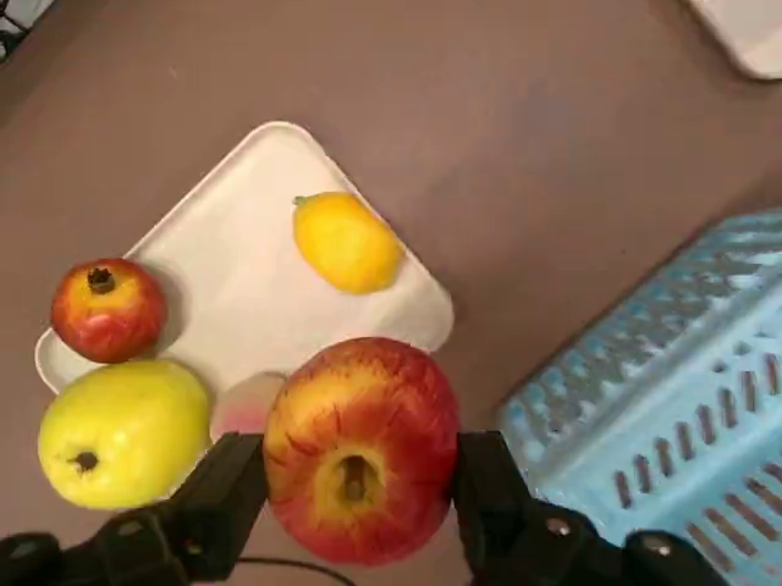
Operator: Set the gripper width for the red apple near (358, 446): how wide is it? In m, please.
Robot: To fit around the red apple near (358, 446), the fingers should spread 0.051 m.
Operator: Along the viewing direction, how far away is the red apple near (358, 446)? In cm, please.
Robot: The distance between the lens and the red apple near (358, 446) is 12.0 cm.
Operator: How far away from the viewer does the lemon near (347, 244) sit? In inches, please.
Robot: Looking through the camera, the lemon near (347, 244) is about 12.6 in away.
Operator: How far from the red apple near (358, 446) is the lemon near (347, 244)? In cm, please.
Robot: The distance from the lemon near (347, 244) to the red apple near (358, 446) is 21.5 cm.
